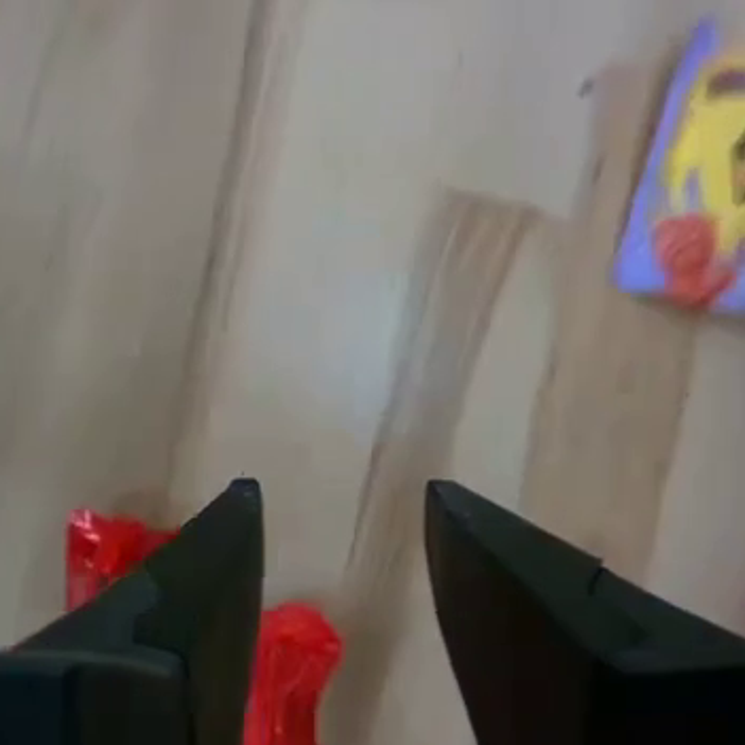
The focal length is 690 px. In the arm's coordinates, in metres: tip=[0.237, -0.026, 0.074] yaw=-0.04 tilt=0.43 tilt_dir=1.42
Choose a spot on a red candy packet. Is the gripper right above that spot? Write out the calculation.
Red candy packet: at (111, 542)
Where the gripper would land: (307, 479)
Gap right in the picture ≈ -0.052 m
Gap up in the picture ≈ -0.016 m
Picture right, in the arm's axes = (cos(yaw), sin(yaw)) = (cos(-0.04), sin(-0.04)) = (0.999, -0.040)
Picture up, in the arm's axes = (-sin(yaw), cos(yaw)) = (0.040, 0.999)
Move = gap right * picture right + gap up * picture up = -0.052 * (0.999, -0.040) + (-0.016) * (0.040, 0.999) = (-0.053, -0.014) m
Target = tip + move = (0.237, -0.026) + (-0.053, -0.014) = (0.184, -0.040) m
Length of the move = sqrt((-0.053)^2 + (-0.014)^2) = 0.055 m
Lined up (within 0.02 m)? 0.055 >= 0.02, so no
